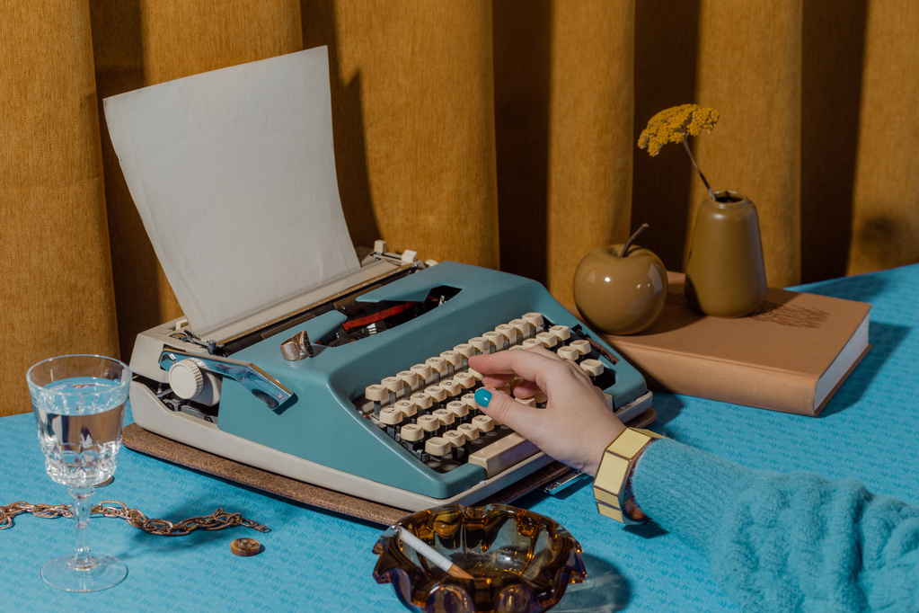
Please report the distance between the lens and the stemmed crystal glass seen at column 81, row 451. A rough figure will do. Write numbers in words. ninety-nine centimetres
Determine whether the ceramic vase seen at column 726, row 258 or the typewriter keyboard seen at column 452, row 404 is closer to the camera. the typewriter keyboard
I want to know how far the vintage teal typewriter seen at column 317, row 305 is from the camera. A rough figure will do. Write numbers in words. one hundred twenty-three centimetres
Say the depth of the book cover seen at column 754, row 350. A rough figure will do. Write numbers in words. one hundred twenty-nine centimetres
Can you tell how far the spot at pixel column 579, row 408 is from the camera? A rough figure will do. Write numbers in words. one hundred nine centimetres
Tell me the distance from the camera to the ceramic apple seen at column 621, row 288. A rough figure will do. Write numbers in words. one hundred twenty-nine centimetres
